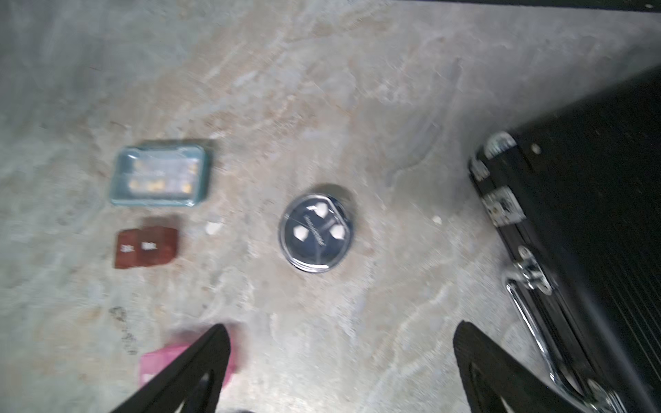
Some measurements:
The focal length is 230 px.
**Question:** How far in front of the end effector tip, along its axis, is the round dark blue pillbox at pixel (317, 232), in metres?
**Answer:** About 0.147m.

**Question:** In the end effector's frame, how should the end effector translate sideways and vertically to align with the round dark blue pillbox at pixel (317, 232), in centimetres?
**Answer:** 2.0cm to the left; 4.8cm down.

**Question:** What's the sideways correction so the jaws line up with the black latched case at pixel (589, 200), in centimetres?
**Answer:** 18.6cm to the right.

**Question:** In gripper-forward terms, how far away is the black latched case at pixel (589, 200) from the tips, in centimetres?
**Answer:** About 9.2cm.

